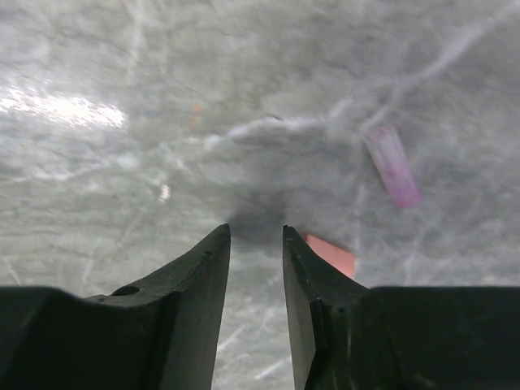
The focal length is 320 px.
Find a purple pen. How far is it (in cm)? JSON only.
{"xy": [383, 142], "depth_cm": 13.5}
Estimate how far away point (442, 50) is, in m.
0.123
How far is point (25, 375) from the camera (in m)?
0.031
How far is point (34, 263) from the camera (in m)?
0.152
